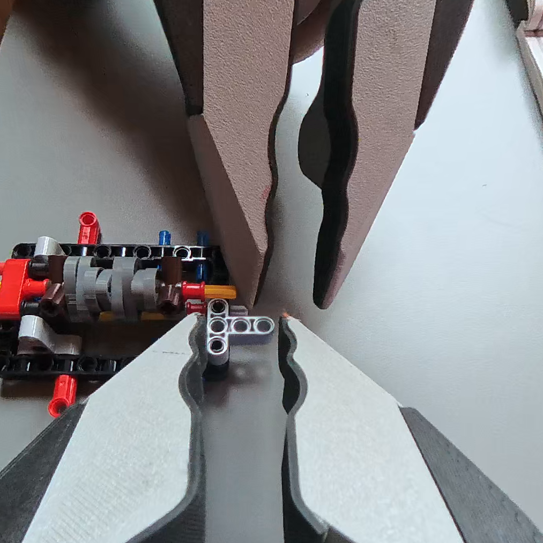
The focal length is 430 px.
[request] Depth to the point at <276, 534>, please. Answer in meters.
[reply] About 0.130 meters
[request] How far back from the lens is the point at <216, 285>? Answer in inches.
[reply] About 6.1 inches
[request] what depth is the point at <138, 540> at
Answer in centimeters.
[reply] About 5.7 centimeters
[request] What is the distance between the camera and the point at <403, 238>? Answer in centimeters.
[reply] About 19.6 centimeters
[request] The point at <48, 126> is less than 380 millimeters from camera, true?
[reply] Yes
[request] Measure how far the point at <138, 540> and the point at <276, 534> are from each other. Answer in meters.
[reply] About 0.090 meters
